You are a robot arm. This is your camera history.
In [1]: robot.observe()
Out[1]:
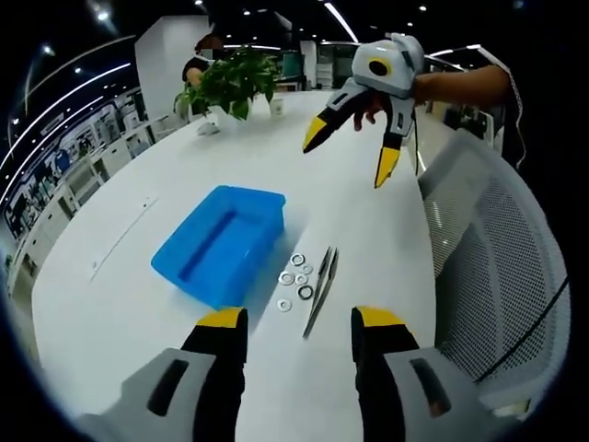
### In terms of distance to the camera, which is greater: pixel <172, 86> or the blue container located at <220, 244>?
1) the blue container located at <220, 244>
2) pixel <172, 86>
2

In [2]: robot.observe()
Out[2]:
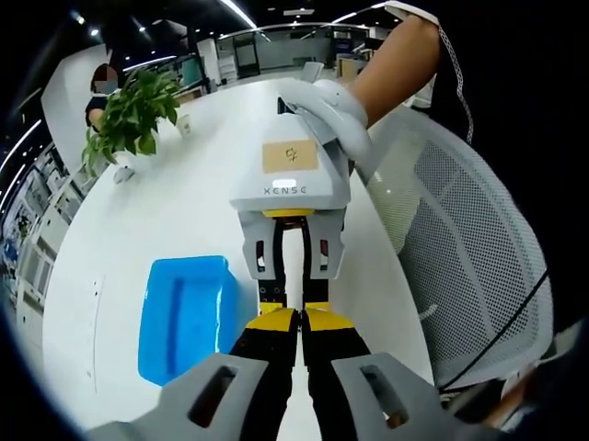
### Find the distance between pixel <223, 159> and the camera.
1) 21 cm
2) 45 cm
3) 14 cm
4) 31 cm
2

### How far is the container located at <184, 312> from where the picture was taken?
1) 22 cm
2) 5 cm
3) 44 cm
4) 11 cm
1

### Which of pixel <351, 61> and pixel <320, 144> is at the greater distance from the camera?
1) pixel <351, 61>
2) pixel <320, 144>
1

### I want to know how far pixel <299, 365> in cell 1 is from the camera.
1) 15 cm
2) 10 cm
1

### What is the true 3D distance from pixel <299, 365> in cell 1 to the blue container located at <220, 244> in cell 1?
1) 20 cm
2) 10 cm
1

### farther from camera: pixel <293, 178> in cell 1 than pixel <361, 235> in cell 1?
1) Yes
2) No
1

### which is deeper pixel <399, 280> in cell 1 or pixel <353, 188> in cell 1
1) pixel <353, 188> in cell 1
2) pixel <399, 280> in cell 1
1

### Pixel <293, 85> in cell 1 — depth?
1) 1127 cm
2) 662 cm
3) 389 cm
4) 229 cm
4

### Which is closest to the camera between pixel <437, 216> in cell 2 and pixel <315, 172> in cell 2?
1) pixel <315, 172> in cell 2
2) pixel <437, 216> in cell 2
1

